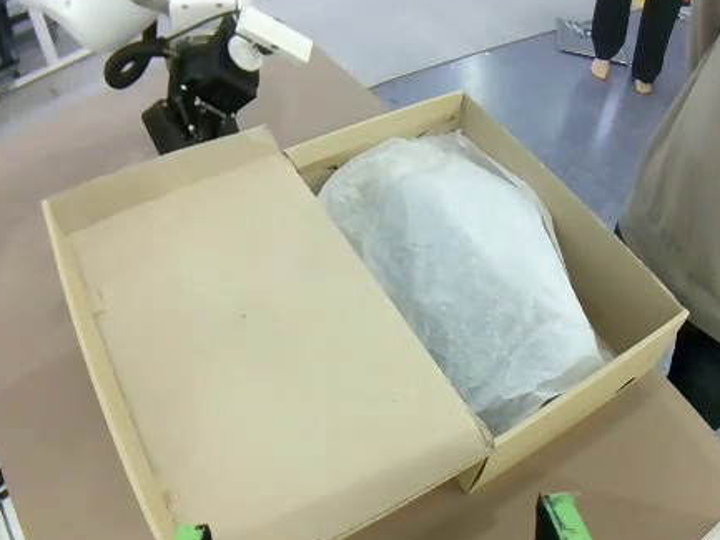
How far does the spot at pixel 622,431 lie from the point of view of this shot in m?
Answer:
0.47 m
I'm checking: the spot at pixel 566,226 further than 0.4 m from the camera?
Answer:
yes
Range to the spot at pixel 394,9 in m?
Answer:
2.35 m
